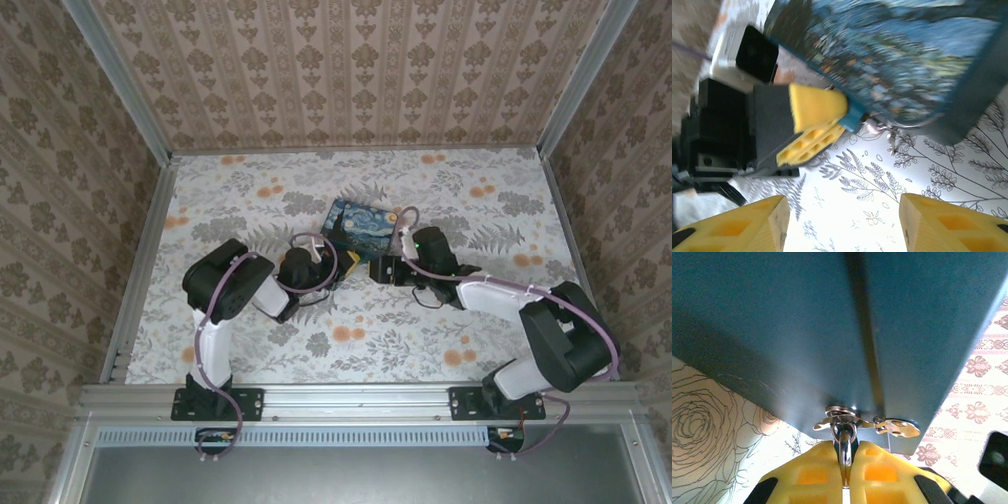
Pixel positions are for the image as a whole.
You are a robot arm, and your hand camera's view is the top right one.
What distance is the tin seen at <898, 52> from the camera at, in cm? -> 9.2 cm.
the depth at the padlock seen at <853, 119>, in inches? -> The depth is 5.4 in.
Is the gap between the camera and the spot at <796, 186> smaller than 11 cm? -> no
